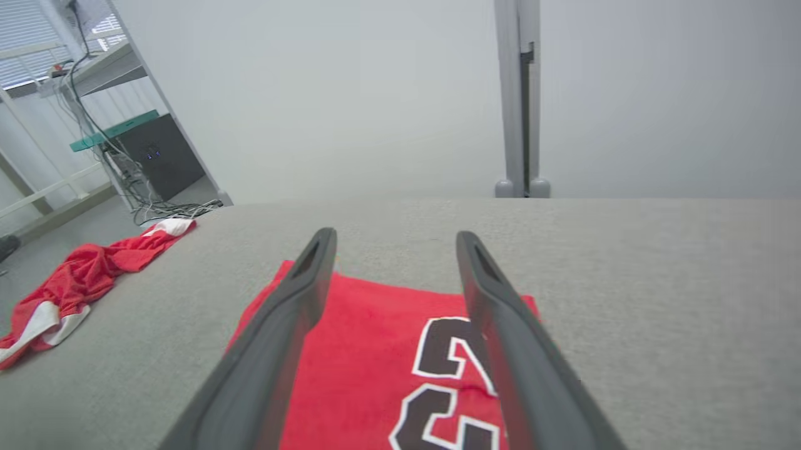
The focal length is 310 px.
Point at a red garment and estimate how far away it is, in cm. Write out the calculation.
Location: (84, 286)
Edges: (65, 259), (99, 298)
Apparent size = sqrt((99 - 65)^2 + (298 - 259)^2) = 52 px
True size: about 7.3 cm
Distance = focal length * true size / apparent size = 310 * 7.3 / 52 = 43.5 cm
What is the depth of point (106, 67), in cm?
107.8
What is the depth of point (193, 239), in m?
0.51
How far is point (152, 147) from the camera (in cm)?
176.5
